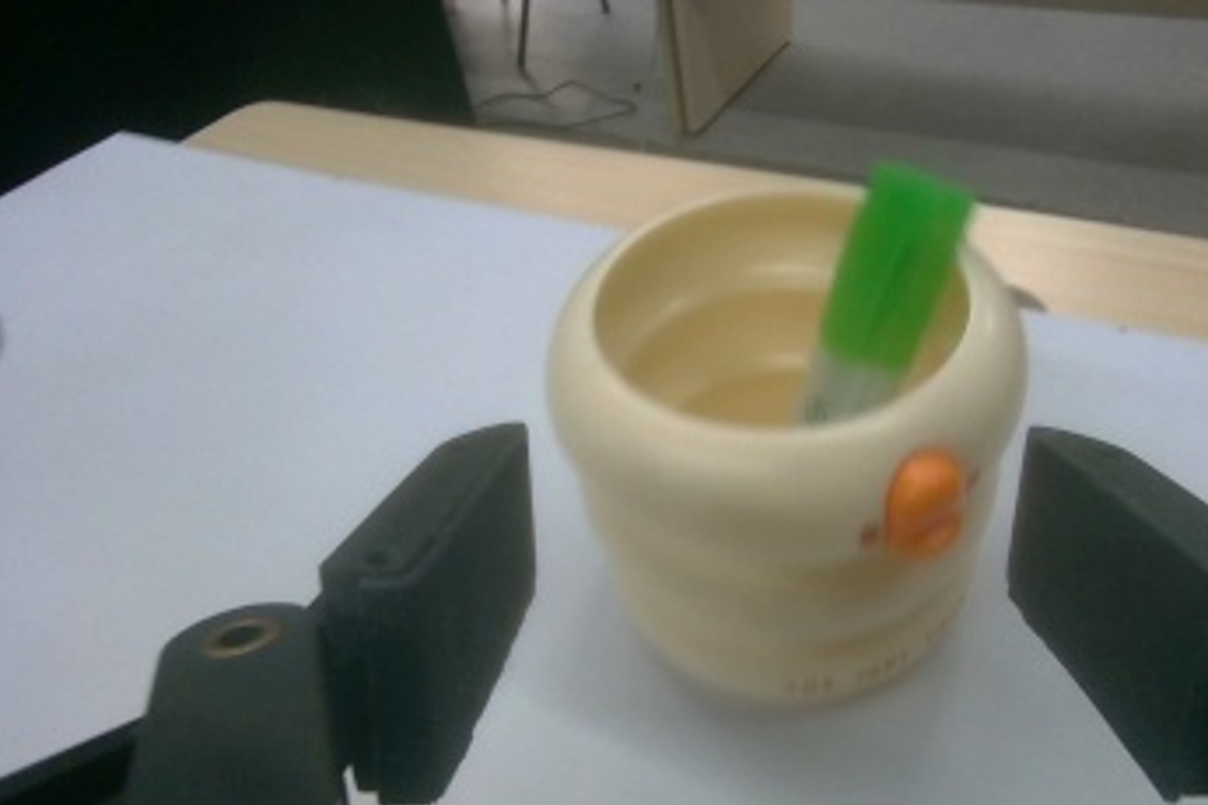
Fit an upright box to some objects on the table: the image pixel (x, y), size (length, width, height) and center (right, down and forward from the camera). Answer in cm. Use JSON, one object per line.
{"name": "cream ceramic cup", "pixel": [768, 558], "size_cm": [9.2, 9.1, 10.1], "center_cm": [4.4, 1.6, 18.6]}

